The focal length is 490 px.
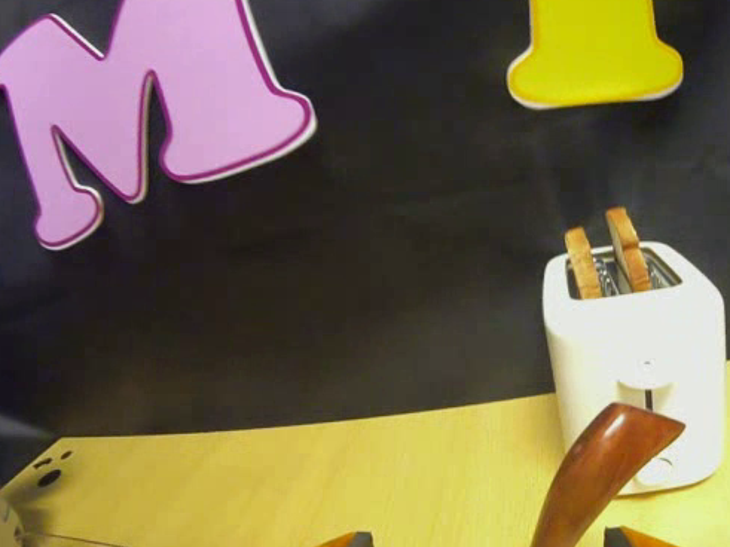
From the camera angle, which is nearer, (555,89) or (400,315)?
(555,89)

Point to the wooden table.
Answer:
(347, 486)

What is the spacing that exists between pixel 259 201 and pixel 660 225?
14.48 inches

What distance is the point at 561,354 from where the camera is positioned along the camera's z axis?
0.906 feet

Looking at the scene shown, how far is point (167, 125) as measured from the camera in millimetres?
379

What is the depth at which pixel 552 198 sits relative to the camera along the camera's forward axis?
0.389m

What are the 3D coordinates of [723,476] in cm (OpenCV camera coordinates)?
(26.2, 16.7, 24.8)

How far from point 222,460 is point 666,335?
0.517 metres

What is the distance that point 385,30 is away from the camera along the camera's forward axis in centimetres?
33.5

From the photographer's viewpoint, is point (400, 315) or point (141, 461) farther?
point (141, 461)

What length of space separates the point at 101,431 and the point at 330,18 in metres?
0.727

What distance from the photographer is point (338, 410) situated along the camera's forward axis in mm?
539

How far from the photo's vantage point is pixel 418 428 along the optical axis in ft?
1.571

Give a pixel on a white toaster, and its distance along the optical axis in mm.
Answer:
[632,360], 242 mm

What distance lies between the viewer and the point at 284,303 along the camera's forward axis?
475 millimetres

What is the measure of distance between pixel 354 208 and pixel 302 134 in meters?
0.088

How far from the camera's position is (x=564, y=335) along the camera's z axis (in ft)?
0.893

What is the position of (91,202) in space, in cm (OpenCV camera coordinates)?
(-28.2, -9.0, 42.6)

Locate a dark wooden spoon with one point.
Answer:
[555,538]

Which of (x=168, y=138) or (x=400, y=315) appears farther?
(x=400, y=315)
